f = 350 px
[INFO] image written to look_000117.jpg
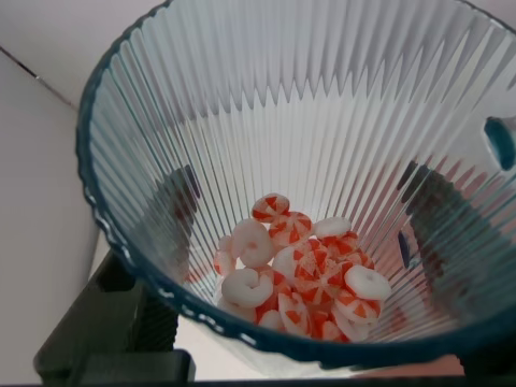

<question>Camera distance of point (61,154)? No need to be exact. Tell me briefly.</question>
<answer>In camera coordinates, point (61,154) has a depth of 0.43 m.</answer>
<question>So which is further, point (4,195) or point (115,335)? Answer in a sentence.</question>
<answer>Measured from the camera, the farther of point (4,195) and point (115,335) is point (4,195).</answer>
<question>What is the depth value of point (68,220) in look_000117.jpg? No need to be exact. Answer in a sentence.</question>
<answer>The photo places point (68,220) in look_000117.jpg at a depth of 0.41 m.</answer>
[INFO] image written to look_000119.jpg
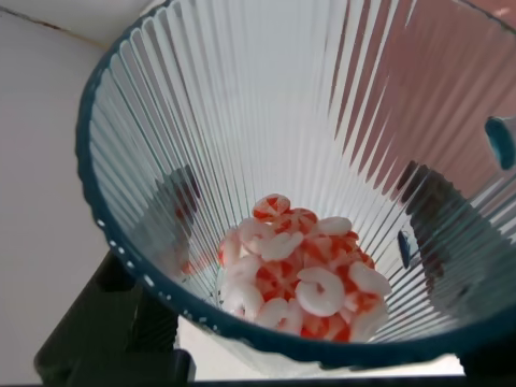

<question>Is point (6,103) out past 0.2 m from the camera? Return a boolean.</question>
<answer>True</answer>
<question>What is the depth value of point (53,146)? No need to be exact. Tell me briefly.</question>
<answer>The camera sees point (53,146) at a depth of 0.37 m.</answer>
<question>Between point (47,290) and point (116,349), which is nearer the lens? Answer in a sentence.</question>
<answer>Checking point (116,349) against point (47,290), the one with less depth is point (116,349).</answer>
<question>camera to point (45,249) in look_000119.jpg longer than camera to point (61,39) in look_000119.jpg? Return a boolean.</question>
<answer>False</answer>
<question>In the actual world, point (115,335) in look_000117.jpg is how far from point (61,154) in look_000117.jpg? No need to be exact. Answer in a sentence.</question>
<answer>In the real scene, point (115,335) in look_000117.jpg and point (61,154) in look_000117.jpg are separated by 0.42 m, point to point.</answer>
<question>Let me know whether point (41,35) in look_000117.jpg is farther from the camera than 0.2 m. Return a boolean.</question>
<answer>True</answer>
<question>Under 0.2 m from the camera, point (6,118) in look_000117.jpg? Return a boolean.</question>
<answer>False</answer>
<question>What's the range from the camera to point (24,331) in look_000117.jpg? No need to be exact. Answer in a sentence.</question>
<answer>Point (24,331) in look_000117.jpg lies at roughly 0.33 m from the camera.</answer>
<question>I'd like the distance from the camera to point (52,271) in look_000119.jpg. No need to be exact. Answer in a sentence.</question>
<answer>The distance between the lens and point (52,271) in look_000119.jpg is 0.32 m.</answer>
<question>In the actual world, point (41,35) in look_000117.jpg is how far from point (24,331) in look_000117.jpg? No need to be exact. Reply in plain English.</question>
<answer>Straight-line distance, point (41,35) in look_000117.jpg to point (24,331) in look_000117.jpg: 0.30 m.</answer>
